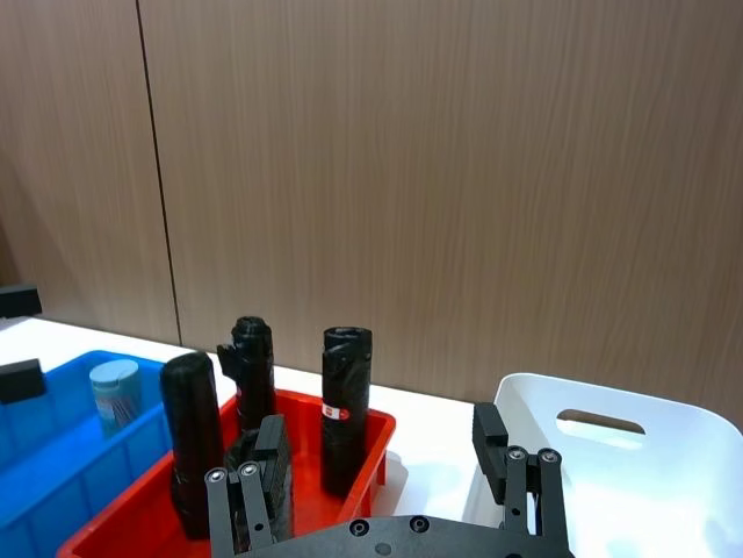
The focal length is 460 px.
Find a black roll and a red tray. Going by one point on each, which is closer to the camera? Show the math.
Black roll: at (346, 355), depth ≈ 41.1 cm
Red tray: at (137, 526), depth ≈ 36.2 cm
Compare the depths: 36.2 < 41.1
Closer to the camera: red tray
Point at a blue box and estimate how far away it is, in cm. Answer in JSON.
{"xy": [65, 453], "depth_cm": 50.1}
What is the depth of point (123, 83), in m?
0.63
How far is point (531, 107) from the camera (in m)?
0.49
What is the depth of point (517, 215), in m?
0.53
